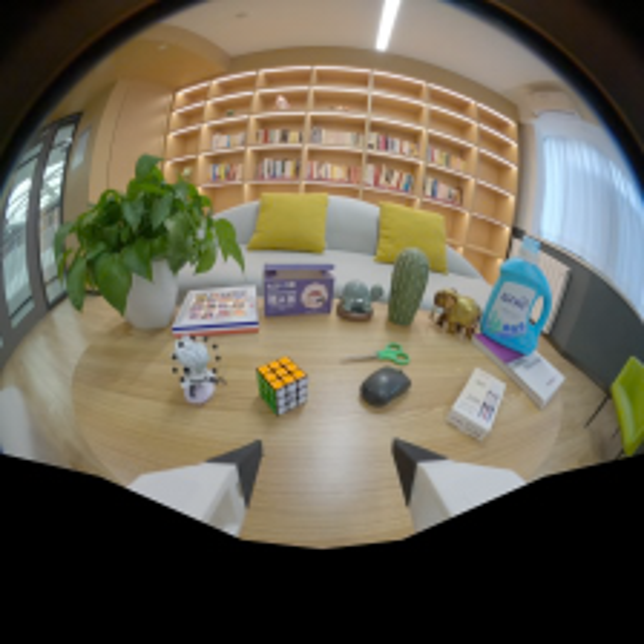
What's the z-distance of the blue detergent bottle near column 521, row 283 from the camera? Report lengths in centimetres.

42.4 cm

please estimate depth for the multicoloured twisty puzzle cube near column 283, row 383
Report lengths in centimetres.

32.2 cm

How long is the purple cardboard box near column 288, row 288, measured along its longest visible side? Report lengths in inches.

6.0 in

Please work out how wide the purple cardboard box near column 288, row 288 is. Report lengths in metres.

0.107 m

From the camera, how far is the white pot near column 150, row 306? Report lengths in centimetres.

44.4 cm

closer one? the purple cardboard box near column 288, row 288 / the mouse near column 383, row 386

the mouse

